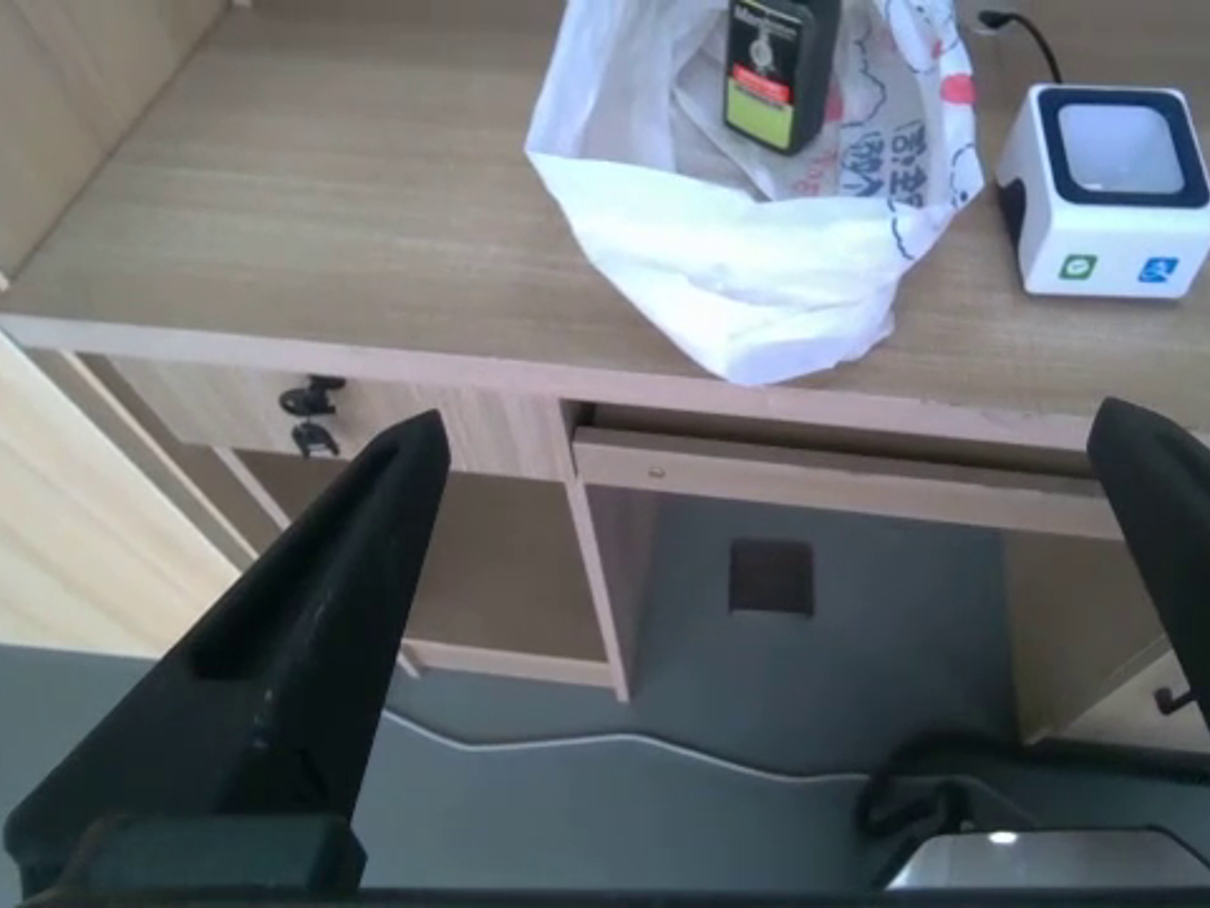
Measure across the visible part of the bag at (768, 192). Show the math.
Actual size ≈ 22.5 cm
Opposite edges: (548, 192), (979, 192)
Size in the image = 979 - 548 = 431 px
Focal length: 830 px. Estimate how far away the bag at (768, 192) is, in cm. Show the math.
Depth = focal length · actual size / size in the image = 830 · 22.5 / 431 = 43.3 cm
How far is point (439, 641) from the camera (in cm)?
96.0
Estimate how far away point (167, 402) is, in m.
0.537
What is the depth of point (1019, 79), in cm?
60.6
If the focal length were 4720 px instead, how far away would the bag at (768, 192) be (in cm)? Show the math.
Depth = focal length · actual size / size in the image = 4720 · 22.5 / 431 = 246.4 cm
